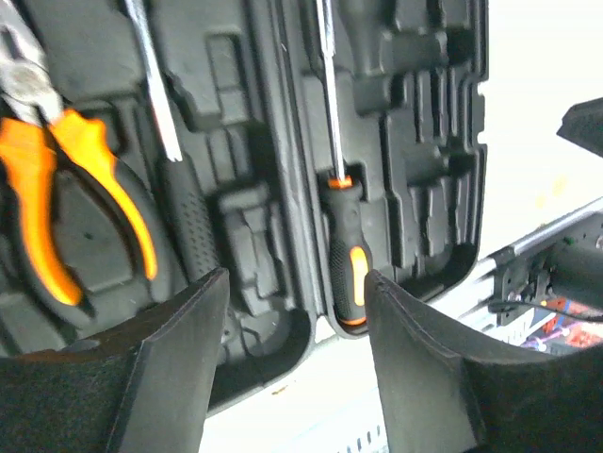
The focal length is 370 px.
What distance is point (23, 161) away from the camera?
0.14m

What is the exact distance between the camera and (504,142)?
32.1 centimetres

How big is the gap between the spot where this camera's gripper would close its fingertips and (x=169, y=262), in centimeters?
6.5

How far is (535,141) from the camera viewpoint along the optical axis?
34.4cm

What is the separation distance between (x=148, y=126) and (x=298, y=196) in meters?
0.08

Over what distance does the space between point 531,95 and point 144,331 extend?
371mm

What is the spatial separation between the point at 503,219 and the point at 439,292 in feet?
0.42

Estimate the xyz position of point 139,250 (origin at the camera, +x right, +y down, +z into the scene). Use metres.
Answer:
(-0.076, 0.009, 0.168)

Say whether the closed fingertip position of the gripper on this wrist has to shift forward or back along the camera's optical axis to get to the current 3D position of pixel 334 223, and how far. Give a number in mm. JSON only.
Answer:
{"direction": "forward", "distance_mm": 66}

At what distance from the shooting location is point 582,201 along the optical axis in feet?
1.38

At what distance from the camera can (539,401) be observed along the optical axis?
1.81 inches

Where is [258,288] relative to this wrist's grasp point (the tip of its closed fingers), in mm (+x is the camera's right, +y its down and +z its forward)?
(-22, 13, 57)

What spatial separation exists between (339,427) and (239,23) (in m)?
0.30

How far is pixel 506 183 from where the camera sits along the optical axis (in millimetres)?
338

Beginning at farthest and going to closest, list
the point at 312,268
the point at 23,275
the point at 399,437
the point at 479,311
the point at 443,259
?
the point at 479,311, the point at 443,259, the point at 312,268, the point at 23,275, the point at 399,437

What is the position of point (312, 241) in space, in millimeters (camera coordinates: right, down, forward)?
(5, 5, 210)

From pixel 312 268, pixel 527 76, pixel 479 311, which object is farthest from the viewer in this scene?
pixel 479 311

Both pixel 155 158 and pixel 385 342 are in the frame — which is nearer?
pixel 385 342

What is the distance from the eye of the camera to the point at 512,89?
30.9 cm

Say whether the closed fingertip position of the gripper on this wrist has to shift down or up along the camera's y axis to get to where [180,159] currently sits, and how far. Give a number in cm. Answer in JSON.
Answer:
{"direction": "up", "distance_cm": 5.2}

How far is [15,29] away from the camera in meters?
0.13

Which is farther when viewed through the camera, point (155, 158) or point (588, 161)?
point (588, 161)

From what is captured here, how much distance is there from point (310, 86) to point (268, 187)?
0.06m

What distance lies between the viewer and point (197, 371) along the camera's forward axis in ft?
0.35

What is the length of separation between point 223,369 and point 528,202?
12.93 inches

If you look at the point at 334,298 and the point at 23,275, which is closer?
the point at 23,275

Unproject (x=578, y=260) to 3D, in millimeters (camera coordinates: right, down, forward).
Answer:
(282, 29, 373)
